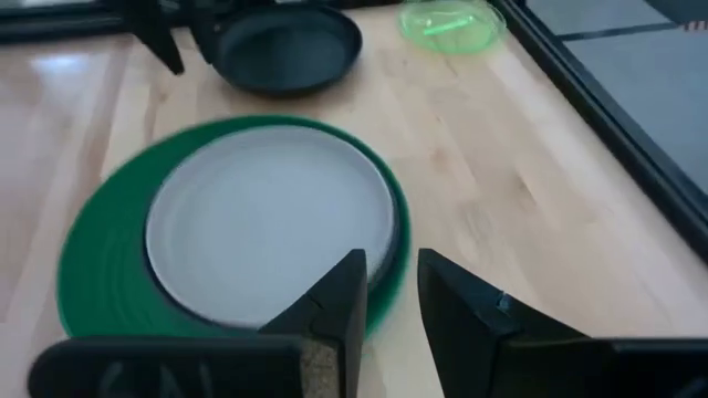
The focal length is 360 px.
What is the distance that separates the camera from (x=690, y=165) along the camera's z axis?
1.478m

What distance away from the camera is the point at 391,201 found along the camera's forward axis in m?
0.282

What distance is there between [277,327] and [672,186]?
424 mm

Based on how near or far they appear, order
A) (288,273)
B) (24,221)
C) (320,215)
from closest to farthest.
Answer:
(288,273) → (320,215) → (24,221)

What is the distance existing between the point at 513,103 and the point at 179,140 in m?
0.370

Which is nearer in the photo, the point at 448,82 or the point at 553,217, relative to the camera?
the point at 553,217

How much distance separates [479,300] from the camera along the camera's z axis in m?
0.072

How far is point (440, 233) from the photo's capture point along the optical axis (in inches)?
12.83

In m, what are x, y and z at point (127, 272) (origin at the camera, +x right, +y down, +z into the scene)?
(-0.170, 0.053, 0.264)

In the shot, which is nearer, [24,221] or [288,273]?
[288,273]

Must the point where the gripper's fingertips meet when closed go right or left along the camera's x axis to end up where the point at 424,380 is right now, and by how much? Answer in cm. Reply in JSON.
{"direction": "right", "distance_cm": 3.8}

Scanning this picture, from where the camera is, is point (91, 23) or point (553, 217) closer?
point (553, 217)

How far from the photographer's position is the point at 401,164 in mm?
373

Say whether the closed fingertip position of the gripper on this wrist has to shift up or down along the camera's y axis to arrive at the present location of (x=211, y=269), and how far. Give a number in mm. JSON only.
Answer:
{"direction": "down", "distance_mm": 30}

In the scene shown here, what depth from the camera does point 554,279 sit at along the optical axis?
0.989 ft

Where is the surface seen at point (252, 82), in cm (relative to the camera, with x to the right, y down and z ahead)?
(-12.5, -14.4, 43.1)

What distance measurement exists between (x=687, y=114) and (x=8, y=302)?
2319mm

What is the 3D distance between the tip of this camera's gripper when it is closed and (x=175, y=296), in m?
0.179

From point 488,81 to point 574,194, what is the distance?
18.3 cm

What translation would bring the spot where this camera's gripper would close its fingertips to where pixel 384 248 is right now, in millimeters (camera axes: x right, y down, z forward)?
(10, 15, 150)

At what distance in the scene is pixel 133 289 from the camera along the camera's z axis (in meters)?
0.256

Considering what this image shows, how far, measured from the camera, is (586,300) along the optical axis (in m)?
0.291

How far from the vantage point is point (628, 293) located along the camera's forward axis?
0.966ft

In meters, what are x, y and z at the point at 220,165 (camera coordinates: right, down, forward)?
(-0.119, -0.032, 0.313)

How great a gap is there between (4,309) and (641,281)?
520 millimetres

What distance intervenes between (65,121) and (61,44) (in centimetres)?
17.5

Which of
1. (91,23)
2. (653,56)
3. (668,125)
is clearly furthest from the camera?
(653,56)
